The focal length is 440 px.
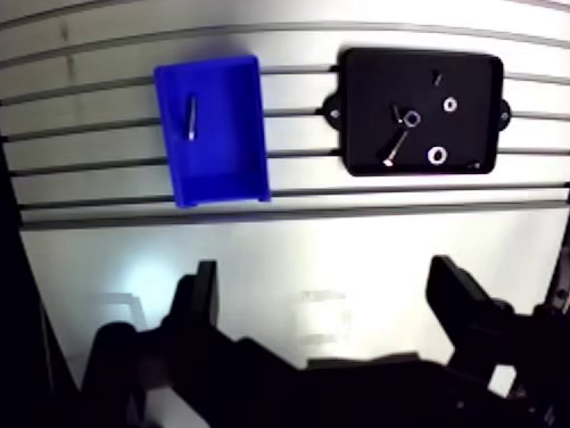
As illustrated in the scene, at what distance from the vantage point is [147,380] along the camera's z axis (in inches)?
4.75

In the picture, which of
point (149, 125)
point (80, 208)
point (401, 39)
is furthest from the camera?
point (80, 208)

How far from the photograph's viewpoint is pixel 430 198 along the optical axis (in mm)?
549

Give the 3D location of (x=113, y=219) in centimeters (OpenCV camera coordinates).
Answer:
(-22.4, 0.6, 54.1)

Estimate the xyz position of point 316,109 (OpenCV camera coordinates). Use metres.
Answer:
(0.038, -0.122, 0.503)

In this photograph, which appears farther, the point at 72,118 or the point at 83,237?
the point at 83,237

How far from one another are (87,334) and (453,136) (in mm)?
594

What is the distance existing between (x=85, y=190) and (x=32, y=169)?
0.084 meters

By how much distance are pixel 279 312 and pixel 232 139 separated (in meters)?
0.250

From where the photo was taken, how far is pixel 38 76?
455mm

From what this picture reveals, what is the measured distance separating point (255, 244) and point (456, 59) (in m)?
0.340

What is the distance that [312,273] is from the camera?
57.6 cm

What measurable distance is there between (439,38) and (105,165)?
0.438 metres

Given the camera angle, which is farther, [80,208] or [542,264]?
[542,264]

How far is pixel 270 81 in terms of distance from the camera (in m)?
0.479

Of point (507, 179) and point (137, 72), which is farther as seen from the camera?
point (507, 179)

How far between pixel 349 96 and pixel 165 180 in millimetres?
243

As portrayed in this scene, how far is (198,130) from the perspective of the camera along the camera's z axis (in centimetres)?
49.5

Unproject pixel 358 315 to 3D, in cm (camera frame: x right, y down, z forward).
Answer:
(10.7, 14.5, 60.8)

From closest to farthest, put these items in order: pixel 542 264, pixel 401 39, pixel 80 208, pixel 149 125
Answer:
pixel 401 39, pixel 149 125, pixel 80 208, pixel 542 264

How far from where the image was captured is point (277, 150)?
20.43 inches

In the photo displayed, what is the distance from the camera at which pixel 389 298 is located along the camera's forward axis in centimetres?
59.9

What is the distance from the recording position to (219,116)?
0.490 m
